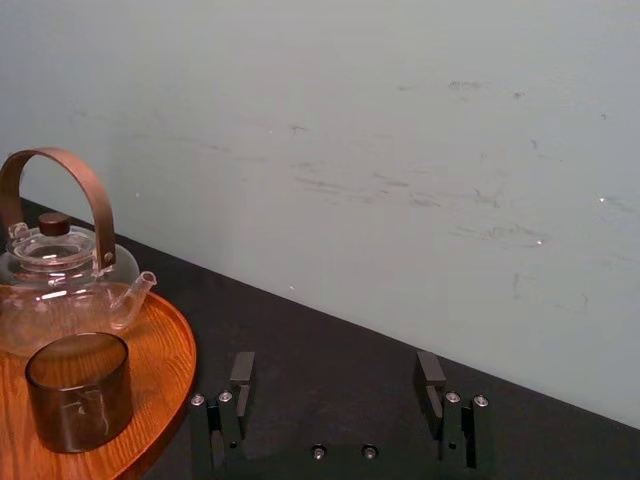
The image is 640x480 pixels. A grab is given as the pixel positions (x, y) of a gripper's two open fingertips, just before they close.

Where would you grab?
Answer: [[10, 408], [144, 372]]

